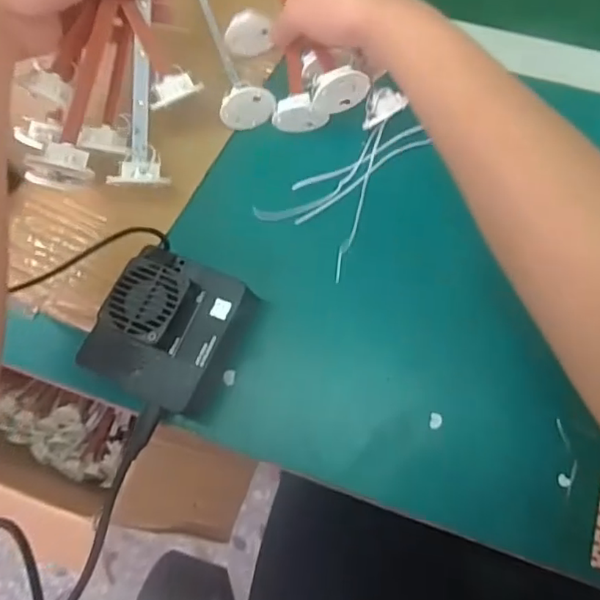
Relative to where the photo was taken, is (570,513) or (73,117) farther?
(73,117)

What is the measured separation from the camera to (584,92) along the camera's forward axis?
36.9 cm

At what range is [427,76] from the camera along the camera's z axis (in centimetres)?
27.1

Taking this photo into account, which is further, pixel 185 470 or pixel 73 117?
pixel 185 470

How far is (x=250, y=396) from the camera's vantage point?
1.173 feet

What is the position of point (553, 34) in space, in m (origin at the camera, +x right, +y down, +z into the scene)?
(0.207, -0.216, 0.402)

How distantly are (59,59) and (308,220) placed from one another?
0.615 ft

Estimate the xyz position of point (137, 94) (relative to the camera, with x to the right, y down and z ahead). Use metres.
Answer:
(-0.107, -0.139, 0.368)

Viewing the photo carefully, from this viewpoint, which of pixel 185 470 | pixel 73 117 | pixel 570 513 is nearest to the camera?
pixel 570 513

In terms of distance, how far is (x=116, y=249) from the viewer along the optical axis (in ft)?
1.285

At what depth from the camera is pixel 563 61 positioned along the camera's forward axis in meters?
0.378

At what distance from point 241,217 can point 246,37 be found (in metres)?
0.140

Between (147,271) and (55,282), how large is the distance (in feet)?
0.283

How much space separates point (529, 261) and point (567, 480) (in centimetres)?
13.2

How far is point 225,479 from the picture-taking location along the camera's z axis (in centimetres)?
89.9

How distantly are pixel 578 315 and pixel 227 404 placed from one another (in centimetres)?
20.9

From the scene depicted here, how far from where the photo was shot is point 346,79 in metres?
0.337

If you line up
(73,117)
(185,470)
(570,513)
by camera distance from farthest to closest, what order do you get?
(185,470)
(73,117)
(570,513)

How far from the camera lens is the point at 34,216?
0.408 m

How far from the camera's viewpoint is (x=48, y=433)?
3.336ft

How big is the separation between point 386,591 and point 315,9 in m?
0.476

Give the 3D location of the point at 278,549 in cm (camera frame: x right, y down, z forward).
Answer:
(-1.3, 21.2, 56.7)
